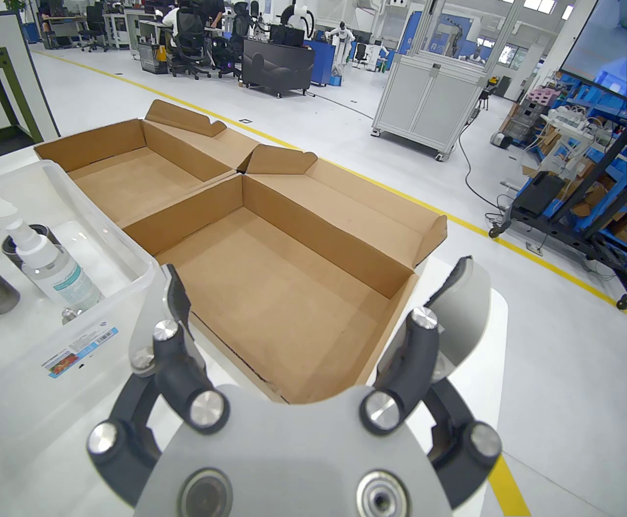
At what distance from the camera does the point at (454, 311) appear? In mm, please. 84
If I'm looking through this camera, how far away is the point at (344, 181)? In mm, please. 555
What is the direct line distance between the point at (465, 137) and the point at (239, 79)? In mm, please. 3762
Depth to the point at (233, 306), please. In mm, please. 309
distance the point at (233, 306) and the point at (454, 311)
In mm, please. 274
How far is the point at (281, 291) away from the point at (344, 181)? In mm, please. 337
